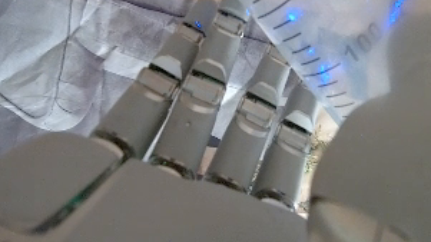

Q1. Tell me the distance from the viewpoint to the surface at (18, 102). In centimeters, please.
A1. 54.2 centimeters.

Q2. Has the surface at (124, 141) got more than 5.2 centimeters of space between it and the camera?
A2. Yes.

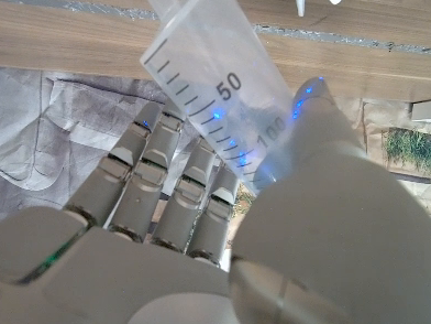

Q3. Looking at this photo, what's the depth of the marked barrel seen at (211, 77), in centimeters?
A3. 10.5 centimeters.

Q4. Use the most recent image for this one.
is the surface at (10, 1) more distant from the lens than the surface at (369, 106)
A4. No.

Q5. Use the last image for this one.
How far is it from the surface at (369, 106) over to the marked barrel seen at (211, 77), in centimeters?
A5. 73.2 centimeters.

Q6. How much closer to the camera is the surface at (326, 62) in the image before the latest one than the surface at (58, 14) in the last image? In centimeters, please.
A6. 15.8 centimeters.

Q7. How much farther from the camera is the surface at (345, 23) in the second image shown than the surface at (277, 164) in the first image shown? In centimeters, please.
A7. 20.2 centimeters.

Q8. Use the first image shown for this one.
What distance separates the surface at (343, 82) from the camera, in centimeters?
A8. 11.7 centimeters.

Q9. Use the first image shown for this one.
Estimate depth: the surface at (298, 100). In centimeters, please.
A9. 12.6 centimeters.

